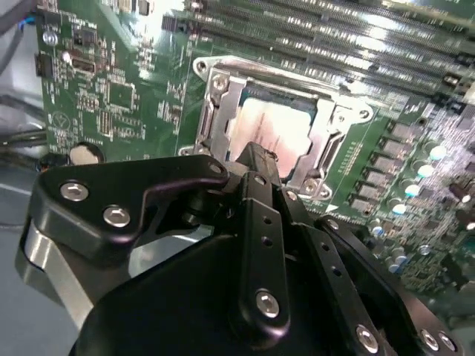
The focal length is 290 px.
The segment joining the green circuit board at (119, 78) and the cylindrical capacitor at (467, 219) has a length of 0.23 m.
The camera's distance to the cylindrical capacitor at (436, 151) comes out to 0.16 m.
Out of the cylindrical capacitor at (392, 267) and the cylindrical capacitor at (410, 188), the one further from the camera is the cylindrical capacitor at (392, 267).
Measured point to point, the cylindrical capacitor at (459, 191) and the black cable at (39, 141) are 0.28 m apart.
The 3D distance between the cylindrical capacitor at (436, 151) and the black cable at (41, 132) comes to 0.26 m.
